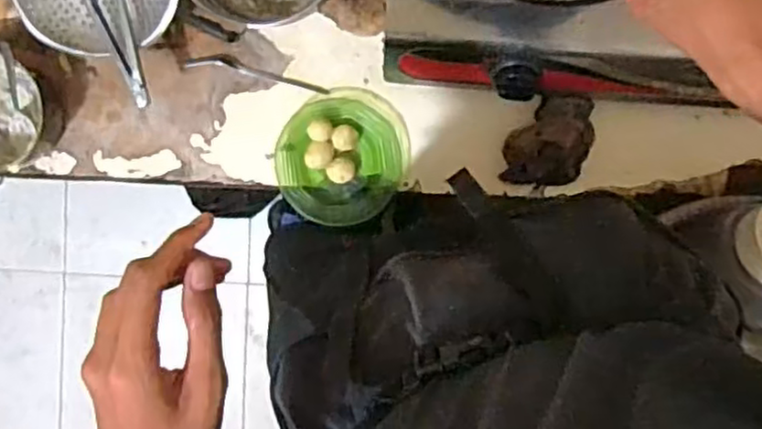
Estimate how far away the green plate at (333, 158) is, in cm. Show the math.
Opposite edges: (341, 88), (341, 228)
Real size across the view ≈ 16.8 cm
Size in pixels = 228 − 88 = 140 px
Focal length ≈ 710 px
Distance = focal length × real size / size in pixels = 710 × 16.8 / 140 = 85.2 cm
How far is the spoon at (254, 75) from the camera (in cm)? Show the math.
Opposite edges: (181, 61), (327, 88)
Real size across the view ≈ 18.5 cm
Size in pixels = √((327 − 181)² + (88 − 61)²) = 148 px
Distance = focal length × real size / size in pixels = 710 × 18.5 / 148 = 88.8 cm
